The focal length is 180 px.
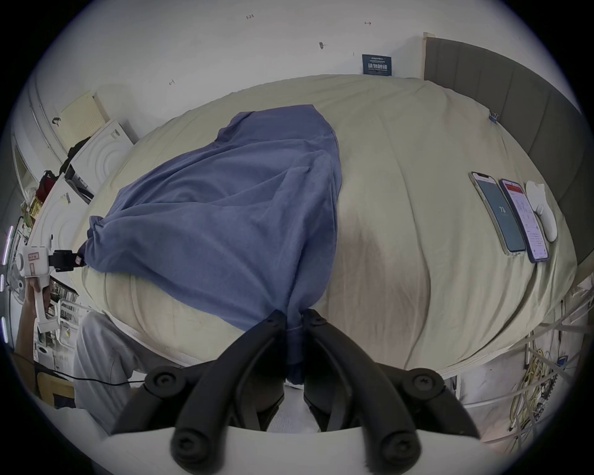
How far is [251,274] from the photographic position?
0.504ft

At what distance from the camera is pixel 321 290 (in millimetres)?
138

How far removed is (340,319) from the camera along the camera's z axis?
13.0 centimetres

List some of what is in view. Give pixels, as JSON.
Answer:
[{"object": "white controller", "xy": [543, 208]}]

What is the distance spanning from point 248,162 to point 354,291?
0.218 meters

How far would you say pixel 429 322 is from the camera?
0.110m

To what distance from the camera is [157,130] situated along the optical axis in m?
0.734

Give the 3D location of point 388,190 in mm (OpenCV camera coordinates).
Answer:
(107, -56, 184)

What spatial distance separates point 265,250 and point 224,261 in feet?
0.153

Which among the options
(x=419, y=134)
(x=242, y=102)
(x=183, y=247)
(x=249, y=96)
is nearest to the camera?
(x=183, y=247)

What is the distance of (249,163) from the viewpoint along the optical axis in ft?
0.765

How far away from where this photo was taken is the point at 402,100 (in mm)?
315

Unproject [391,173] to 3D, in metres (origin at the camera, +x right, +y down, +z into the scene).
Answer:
(0.122, -0.084, 0.196)

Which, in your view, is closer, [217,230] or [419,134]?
[217,230]

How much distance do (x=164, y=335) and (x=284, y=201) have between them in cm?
21.1

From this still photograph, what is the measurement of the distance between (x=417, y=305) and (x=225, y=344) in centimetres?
17.5

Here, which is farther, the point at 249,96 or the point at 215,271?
the point at 249,96

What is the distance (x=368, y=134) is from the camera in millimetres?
247
